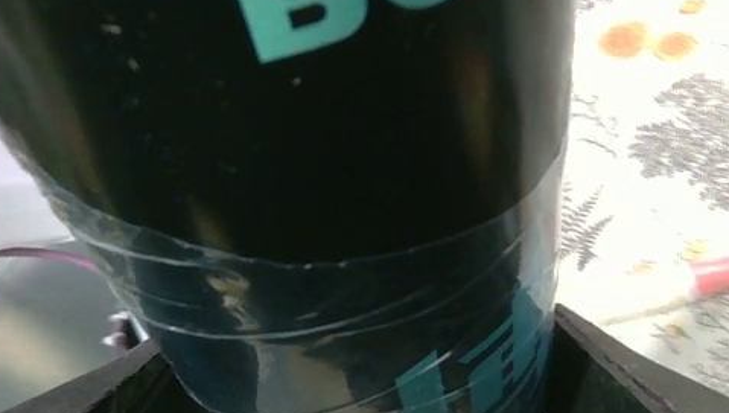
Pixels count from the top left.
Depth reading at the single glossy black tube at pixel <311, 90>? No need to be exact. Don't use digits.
five centimetres

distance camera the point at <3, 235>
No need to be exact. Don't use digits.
forty-eight centimetres

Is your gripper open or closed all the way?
Open, around an object

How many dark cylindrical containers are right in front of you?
One

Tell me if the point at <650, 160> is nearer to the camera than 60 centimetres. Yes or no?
yes

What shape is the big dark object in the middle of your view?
Cylindrical

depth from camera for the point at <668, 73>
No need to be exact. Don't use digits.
forty-eight centimetres

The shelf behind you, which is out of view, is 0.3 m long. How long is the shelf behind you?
0.3 m

